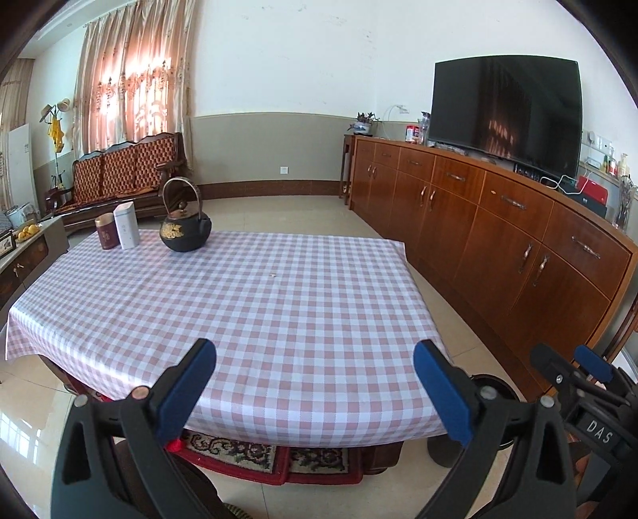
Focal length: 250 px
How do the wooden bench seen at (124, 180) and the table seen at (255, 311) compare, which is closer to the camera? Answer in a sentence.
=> When the wooden bench seen at (124, 180) and the table seen at (255, 311) are compared by distance to the camera, the closer is the table.
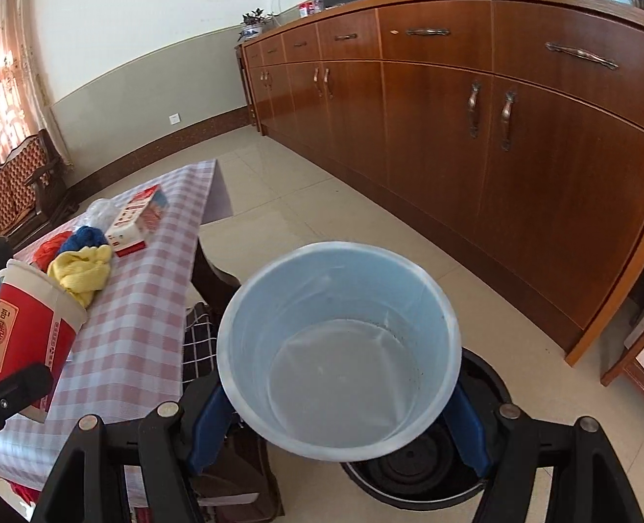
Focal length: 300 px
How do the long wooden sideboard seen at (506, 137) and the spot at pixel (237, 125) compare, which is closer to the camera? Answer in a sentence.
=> When the long wooden sideboard seen at (506, 137) and the spot at pixel (237, 125) are compared by distance to the camera, the closer is the long wooden sideboard seen at (506, 137).
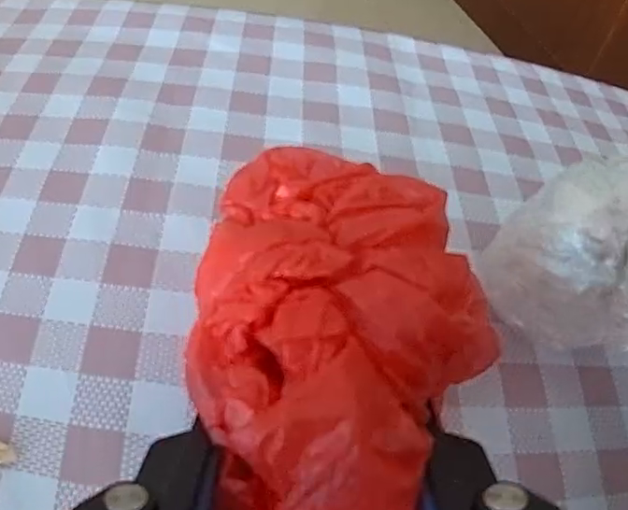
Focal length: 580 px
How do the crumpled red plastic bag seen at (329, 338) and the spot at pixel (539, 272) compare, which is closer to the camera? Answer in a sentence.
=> When the crumpled red plastic bag seen at (329, 338) and the spot at pixel (539, 272) are compared by distance to the camera, the closer is the crumpled red plastic bag seen at (329, 338).
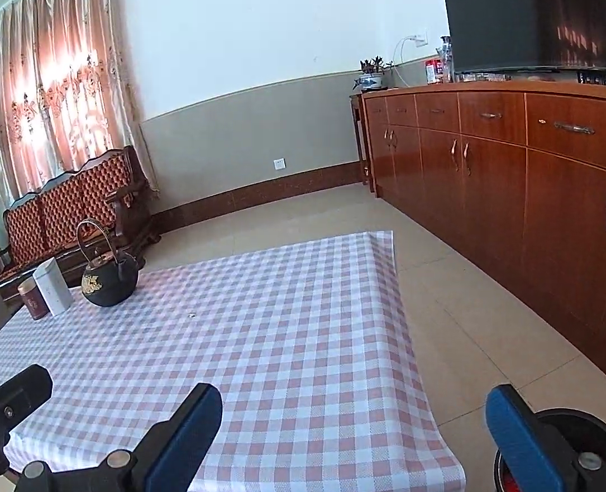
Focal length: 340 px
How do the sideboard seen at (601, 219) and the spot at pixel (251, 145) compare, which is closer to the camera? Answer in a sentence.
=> When the sideboard seen at (601, 219) and the spot at pixel (251, 145) are compared by distance to the camera, the closer is the sideboard seen at (601, 219).
